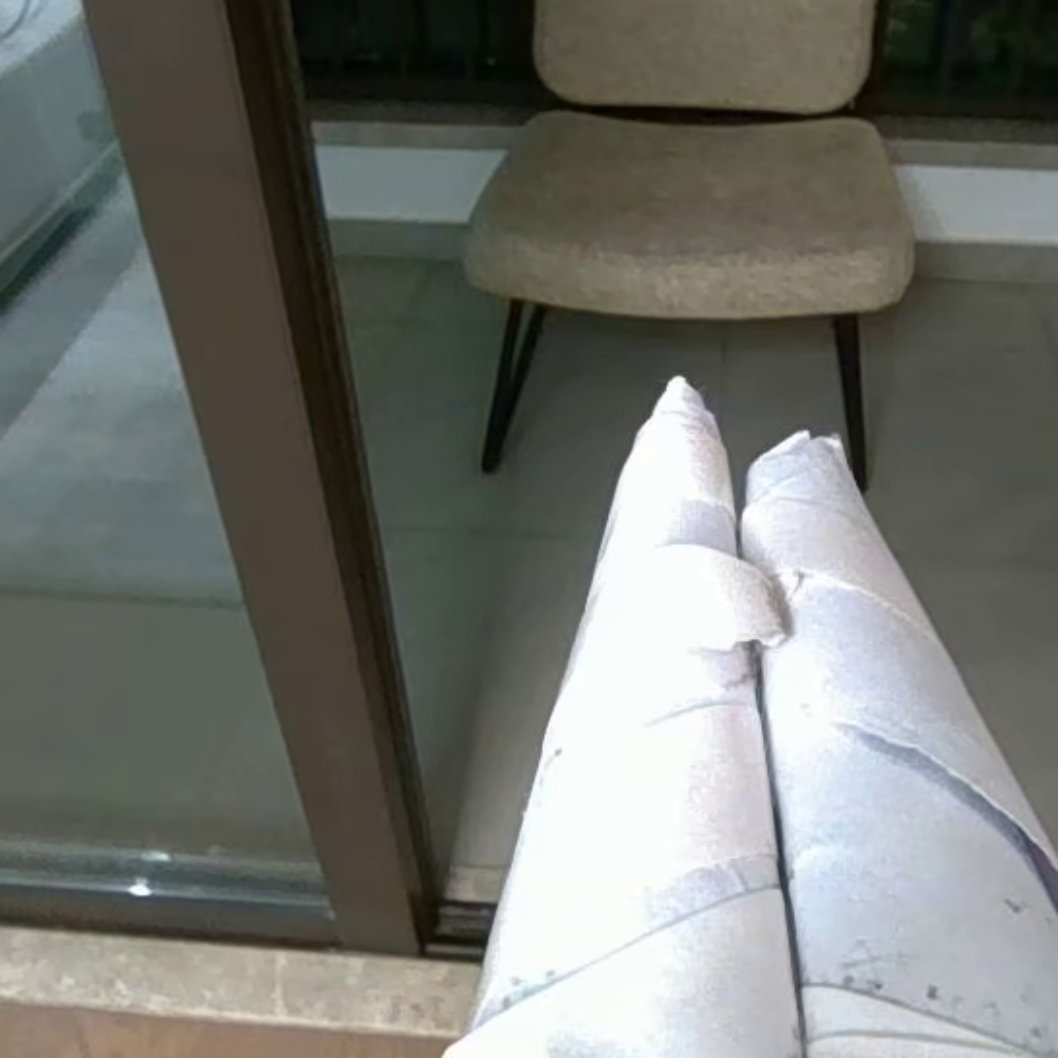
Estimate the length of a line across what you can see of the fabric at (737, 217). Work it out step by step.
Actual size ≈ 62.1 cm
Endpoints: (476, 212), (910, 221)
Size in the image = √((910 − 476)² + (221 − 212)²) = 434 px
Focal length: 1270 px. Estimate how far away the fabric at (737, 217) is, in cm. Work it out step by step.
Distance = focal length × actual size ÷ size in the image = 1270 × 62.1 ÷ 434 = 181.7 cm
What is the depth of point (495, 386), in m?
2.123
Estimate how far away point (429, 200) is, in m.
2.417
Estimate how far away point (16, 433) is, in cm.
92.8
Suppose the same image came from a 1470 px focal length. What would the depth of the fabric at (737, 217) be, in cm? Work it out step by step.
Distance = focal length × actual size ÷ size in the image = 1470 × 62.1 ÷ 434 = 210.3 cm
